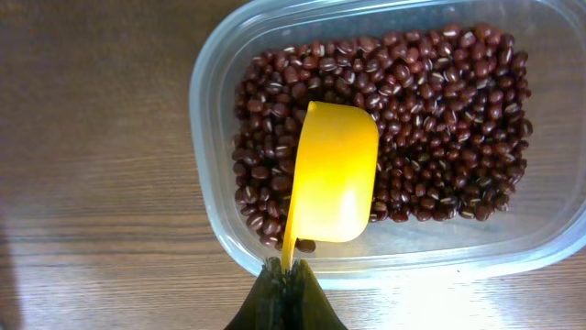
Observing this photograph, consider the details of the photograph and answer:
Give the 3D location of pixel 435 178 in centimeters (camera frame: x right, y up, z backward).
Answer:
(7.1, -0.7, -14.9)

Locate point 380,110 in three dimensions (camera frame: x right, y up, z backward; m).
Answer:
(0.042, 0.026, -0.144)

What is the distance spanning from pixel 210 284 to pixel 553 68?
0.256 meters

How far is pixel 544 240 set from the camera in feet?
0.629

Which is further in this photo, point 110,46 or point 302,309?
point 110,46

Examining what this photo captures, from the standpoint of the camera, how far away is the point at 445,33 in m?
0.134

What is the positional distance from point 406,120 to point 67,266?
0.247 metres

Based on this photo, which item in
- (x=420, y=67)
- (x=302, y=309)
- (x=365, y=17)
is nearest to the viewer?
(x=302, y=309)

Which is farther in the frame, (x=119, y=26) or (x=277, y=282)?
(x=119, y=26)

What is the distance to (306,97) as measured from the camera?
0.146 m

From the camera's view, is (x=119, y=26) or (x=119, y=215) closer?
(x=119, y=26)

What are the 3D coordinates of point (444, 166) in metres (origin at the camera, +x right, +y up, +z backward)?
(0.076, -0.001, -0.149)

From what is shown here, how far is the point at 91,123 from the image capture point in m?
0.192

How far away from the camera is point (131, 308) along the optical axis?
215 millimetres

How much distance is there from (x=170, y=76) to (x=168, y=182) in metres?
0.069

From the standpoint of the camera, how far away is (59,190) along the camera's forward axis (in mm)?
201

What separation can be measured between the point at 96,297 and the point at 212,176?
0.441ft

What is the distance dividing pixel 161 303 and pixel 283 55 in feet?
0.627

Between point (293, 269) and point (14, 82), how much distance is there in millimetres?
225

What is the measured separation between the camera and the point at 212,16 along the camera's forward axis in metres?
0.178

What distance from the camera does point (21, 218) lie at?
206 millimetres

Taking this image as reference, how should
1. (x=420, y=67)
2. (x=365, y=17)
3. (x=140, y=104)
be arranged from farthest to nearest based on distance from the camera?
(x=140, y=104)
(x=365, y=17)
(x=420, y=67)

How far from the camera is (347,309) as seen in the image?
0.679 ft
